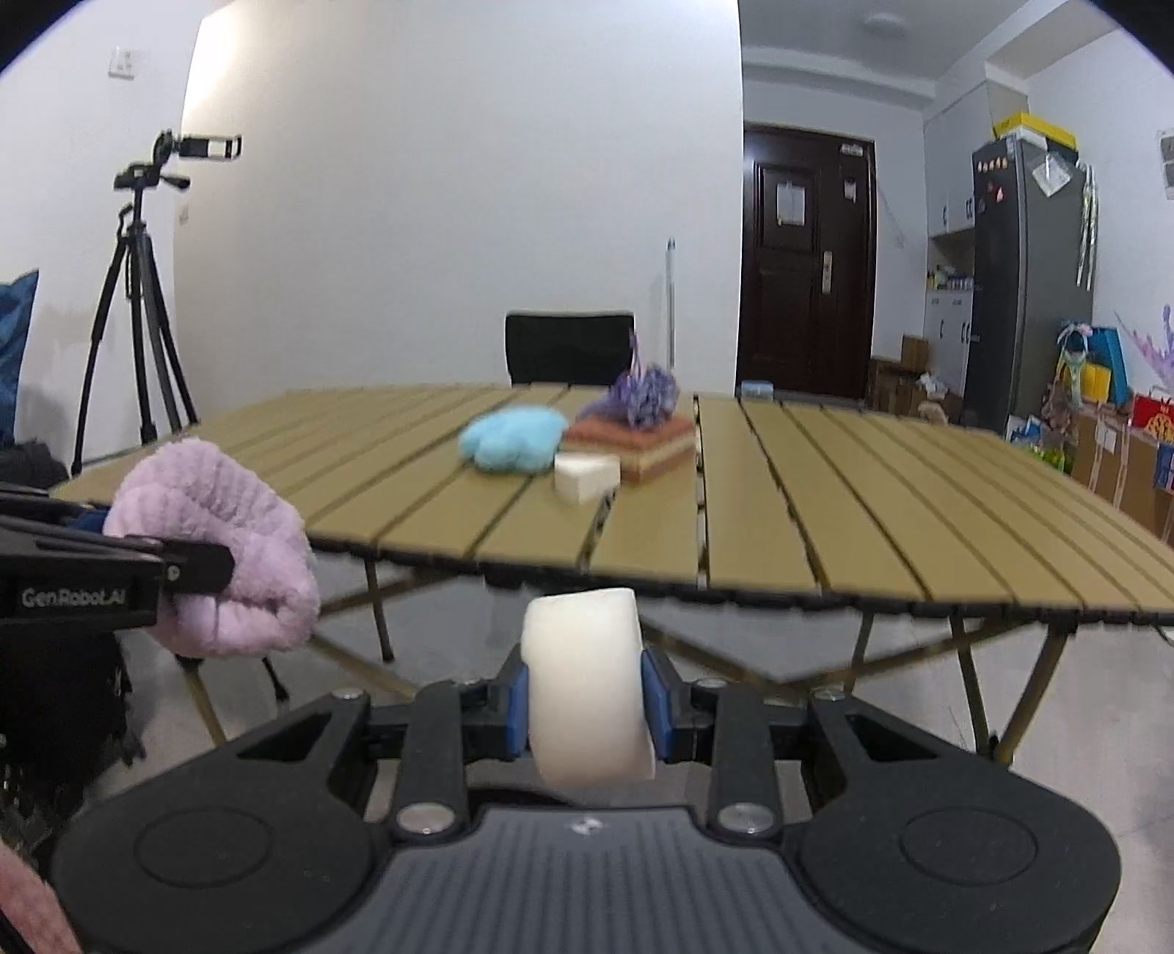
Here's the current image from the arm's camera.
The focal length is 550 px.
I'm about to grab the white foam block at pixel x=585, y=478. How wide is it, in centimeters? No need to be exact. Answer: 4 cm.
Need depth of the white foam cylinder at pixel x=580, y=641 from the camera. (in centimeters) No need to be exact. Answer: 13 cm.
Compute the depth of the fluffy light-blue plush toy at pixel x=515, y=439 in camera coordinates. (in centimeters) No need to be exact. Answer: 40 cm.
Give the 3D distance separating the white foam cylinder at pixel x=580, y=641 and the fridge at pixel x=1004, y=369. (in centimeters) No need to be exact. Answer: 299 cm.
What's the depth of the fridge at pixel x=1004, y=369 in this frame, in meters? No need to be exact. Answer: 2.09 m.
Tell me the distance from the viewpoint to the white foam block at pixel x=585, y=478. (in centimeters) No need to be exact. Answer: 35 cm.
